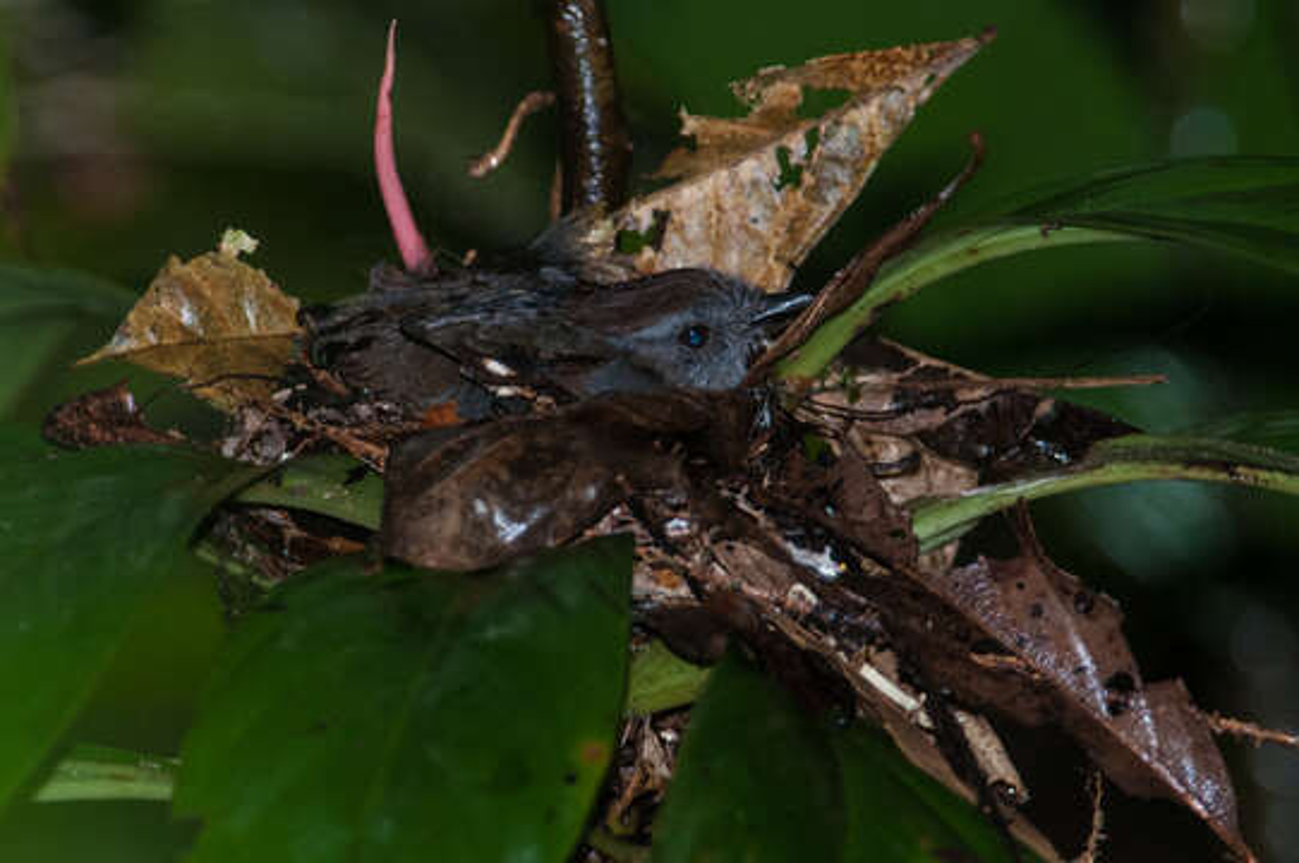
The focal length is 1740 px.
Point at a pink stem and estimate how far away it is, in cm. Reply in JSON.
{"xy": [391, 176], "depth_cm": 32.7}
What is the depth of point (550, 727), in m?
0.224
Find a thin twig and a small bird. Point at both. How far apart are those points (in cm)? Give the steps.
Thin twig: pixel (1007, 382), depth ≈ 29.5 cm
Small bird: pixel (540, 334), depth ≈ 33.1 cm
Difference across the image ≈ 8.2 cm
Depth difference = 33.1 - 29.5 = 3.6 cm
Total distance = sqrt(difference across the image^2 + depth difference^2) = sqrt(8.2^2 + 3.6^2) = 9.0 cm
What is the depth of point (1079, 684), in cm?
26.8
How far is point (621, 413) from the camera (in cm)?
26.1
